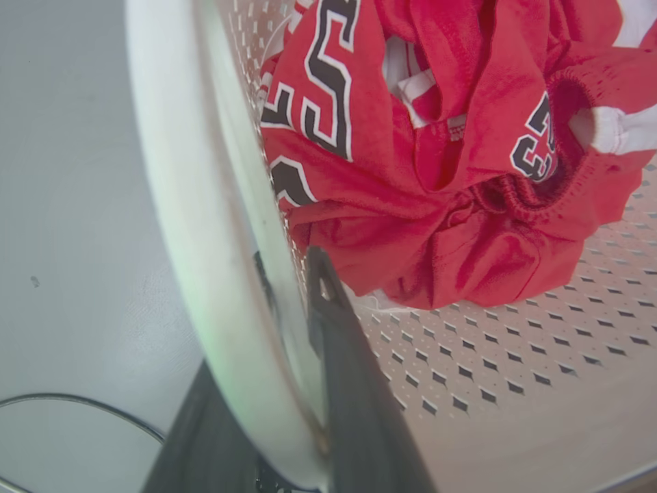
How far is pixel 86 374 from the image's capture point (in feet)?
1.273

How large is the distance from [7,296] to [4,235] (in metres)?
0.073

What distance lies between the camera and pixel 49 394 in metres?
0.384

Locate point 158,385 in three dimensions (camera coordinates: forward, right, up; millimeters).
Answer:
(402, -210, -173)

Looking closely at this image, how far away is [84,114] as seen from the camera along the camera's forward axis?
14.20 inches

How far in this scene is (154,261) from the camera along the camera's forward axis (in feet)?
1.248

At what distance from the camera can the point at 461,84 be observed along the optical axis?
171mm

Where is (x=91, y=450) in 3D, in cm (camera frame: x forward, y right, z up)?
(40.1, -30.2, -26.2)

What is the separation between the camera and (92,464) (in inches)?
15.93

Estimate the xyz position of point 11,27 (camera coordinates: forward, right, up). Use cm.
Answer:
(33.7, -36.9, 25.7)

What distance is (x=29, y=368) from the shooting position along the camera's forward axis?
1.235 feet

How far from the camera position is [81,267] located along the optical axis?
37.0 centimetres

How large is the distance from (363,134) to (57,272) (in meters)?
0.399

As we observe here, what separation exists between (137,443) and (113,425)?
0.038 m

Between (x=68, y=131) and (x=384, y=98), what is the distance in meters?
0.390

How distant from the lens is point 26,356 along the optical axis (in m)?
0.374

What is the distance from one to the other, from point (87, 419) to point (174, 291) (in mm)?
203

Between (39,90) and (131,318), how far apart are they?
29.1 cm
